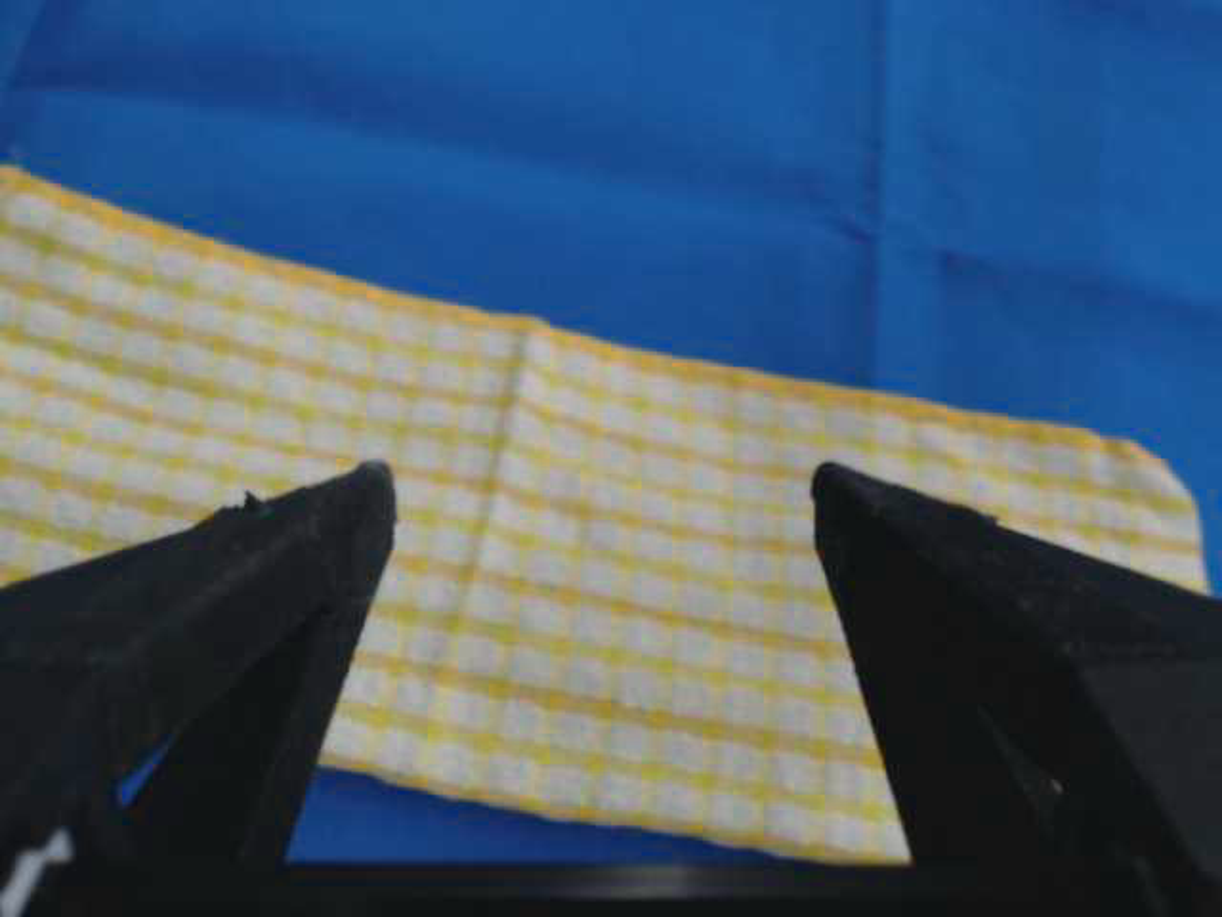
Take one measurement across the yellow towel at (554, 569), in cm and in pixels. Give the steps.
True span ≈ 12.9 cm
Edges: (497, 803), (609, 346)
Span in the image = √((609 - 497)² + (803 - 346)²) = 471 px
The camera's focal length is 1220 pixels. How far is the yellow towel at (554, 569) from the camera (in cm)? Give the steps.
Distance = focal length × true span / span in the image = 1220 × 12.9 / 471 = 33.4 cm
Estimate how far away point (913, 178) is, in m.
0.396
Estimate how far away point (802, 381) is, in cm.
34.7
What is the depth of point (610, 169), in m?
0.382
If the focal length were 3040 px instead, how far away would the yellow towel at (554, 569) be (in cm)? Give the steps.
Distance = focal length × true span / span in the image = 3040 × 12.9 / 471 = 83.3 cm
